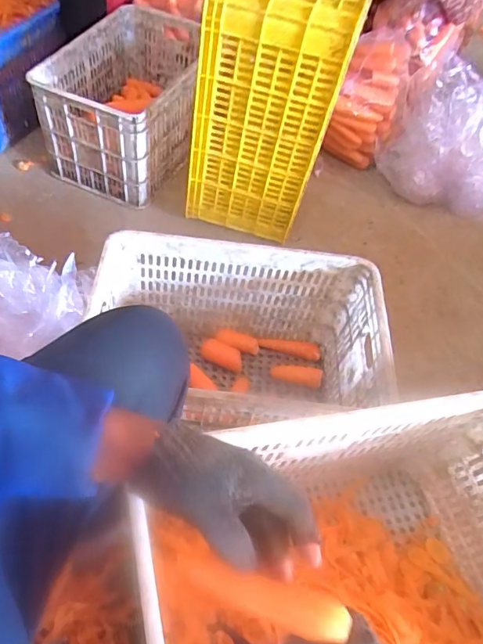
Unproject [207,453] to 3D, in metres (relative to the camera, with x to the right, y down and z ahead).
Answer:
(-0.027, 0.102, 0.322)

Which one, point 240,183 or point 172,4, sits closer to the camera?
point 240,183

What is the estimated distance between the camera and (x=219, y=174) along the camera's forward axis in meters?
1.232

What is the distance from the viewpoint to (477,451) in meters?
0.814

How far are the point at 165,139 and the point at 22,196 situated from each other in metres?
0.451

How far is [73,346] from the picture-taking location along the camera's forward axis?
47.0 centimetres

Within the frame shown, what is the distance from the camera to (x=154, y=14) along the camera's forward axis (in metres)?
1.523

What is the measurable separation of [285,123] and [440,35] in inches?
34.65

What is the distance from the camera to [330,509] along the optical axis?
87.3 cm

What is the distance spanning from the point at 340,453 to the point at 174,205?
0.999 meters

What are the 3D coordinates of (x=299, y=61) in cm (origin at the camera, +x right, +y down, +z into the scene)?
(9.9, -49.0, 100.0)

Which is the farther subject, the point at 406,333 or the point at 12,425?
the point at 406,333

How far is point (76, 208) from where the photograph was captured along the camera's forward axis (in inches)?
51.81

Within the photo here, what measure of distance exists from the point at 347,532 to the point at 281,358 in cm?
42.3

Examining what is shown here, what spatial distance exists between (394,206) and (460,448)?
882mm

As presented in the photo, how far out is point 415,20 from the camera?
1.630 meters

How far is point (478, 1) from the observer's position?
63.55 inches

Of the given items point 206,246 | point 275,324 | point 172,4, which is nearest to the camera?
point 206,246

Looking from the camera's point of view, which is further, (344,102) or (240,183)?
(344,102)

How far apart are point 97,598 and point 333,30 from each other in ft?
3.753

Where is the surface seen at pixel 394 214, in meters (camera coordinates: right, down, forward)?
(0.438, -0.295, 1.488)

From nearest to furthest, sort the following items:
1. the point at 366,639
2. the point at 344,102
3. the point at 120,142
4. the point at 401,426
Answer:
the point at 366,639, the point at 401,426, the point at 120,142, the point at 344,102

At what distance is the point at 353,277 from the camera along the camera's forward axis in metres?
0.956
